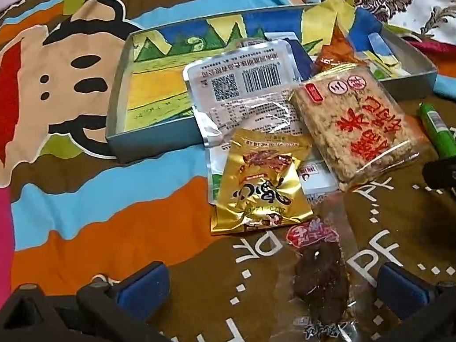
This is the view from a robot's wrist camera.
Question: Which side of the image is free of the dark snack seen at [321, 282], left or right?
Answer: left

Question: From the camera's own point of view, is the dark snack toward its left or right?
Answer: right

